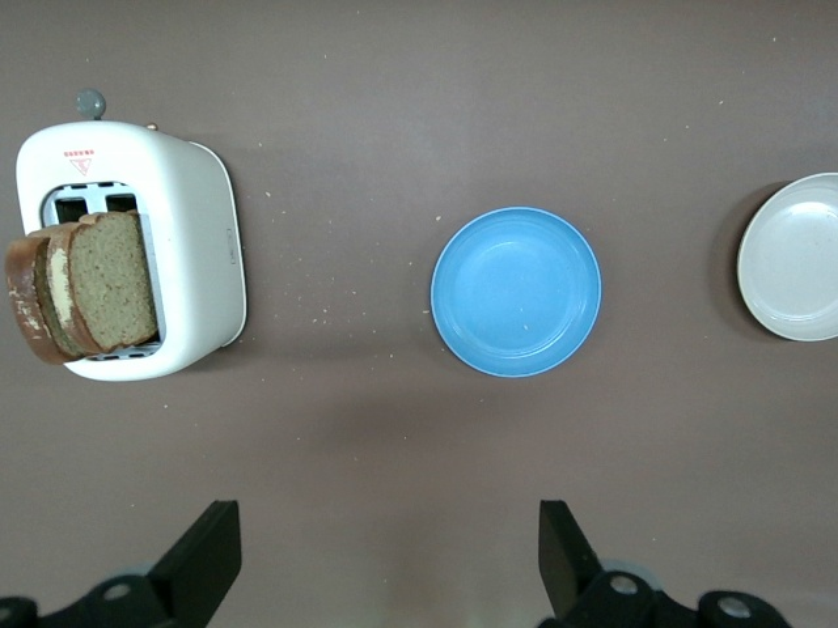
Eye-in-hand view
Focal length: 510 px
What left-right shift would put the TCP in line with the toaster, in inches? Reply in plain English. Estimate: 10.5 inches left.
Is 9 inches more than the distance from the fingertips to the bread slice at column 97, row 264? (yes/no) no
gripper pushed 20 inches where it points... still short of the toaster? (yes/no) no
In the image, to point at the toaster, up or down for the end effector? Reply in plain English. The answer is up.
